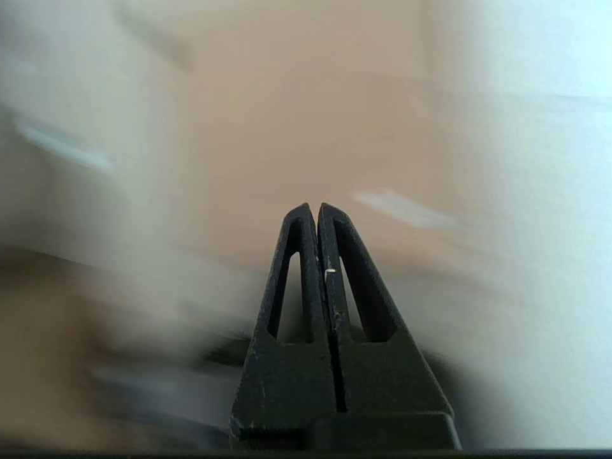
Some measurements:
The spot at x=419, y=210 sits 42.1 cm from the camera.
The depth of the spot at x=370, y=99 is 41.1 cm.
The segment joining the spot at x=582, y=250 and the spot at x=370, y=99 has a length of 23.9 cm.
In camera coordinates, the spot at x=242, y=196 has a depth of 50.2 cm.
The estimated depth of the spot at x=340, y=129 from the camera is 43.0 cm.
The real-world distance between the spot at x=242, y=196 and the spot at x=340, y=129 is approximately 14.8 cm.
